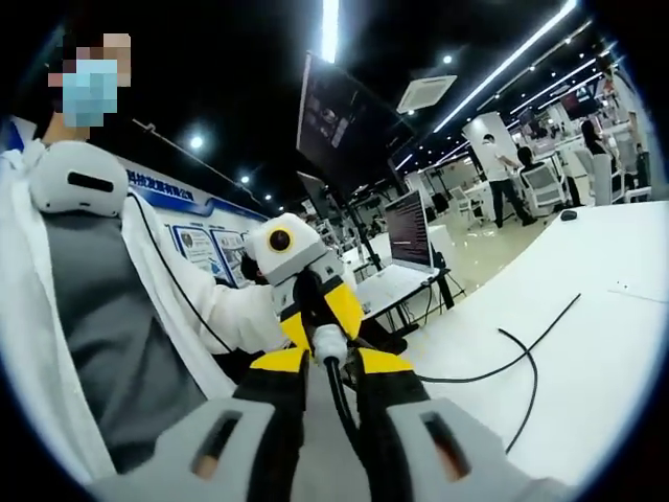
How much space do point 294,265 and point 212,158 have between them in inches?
123.38

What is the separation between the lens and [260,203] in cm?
458.4

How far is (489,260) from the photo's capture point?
2313mm

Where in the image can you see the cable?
(341, 403)

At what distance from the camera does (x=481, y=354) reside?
1.203 feet

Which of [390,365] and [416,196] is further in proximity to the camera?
[416,196]

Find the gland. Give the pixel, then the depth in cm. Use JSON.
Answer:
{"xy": [329, 343], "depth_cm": 12.1}

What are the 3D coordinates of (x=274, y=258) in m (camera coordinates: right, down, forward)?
(-0.067, 0.007, 0.241)

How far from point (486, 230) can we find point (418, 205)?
3841 millimetres

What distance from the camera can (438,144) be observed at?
193.21 inches

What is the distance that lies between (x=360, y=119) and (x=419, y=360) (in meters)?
0.650

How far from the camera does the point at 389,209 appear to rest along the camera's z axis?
0.854 metres

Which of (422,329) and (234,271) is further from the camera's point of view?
(234,271)

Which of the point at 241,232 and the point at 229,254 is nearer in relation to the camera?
the point at 229,254

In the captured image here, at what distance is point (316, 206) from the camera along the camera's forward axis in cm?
140.5

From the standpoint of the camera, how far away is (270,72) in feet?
5.431

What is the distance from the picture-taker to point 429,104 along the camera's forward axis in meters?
2.932

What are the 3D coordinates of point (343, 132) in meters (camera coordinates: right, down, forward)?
(0.029, -0.377, 0.618)

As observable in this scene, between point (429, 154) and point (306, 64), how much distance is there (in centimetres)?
572.3
